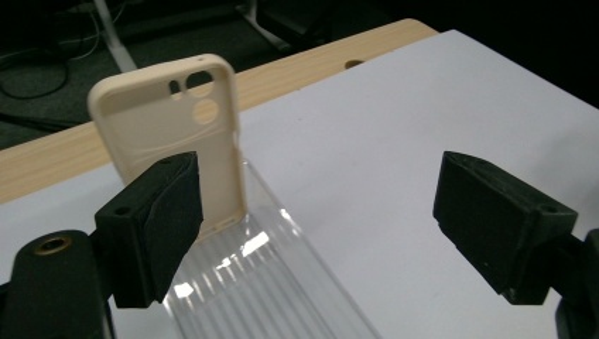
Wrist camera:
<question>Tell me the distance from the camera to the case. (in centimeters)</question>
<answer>19.8</answer>
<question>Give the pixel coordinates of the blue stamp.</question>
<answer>no blue stamp in this image</answer>
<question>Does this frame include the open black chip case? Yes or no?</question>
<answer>no</answer>
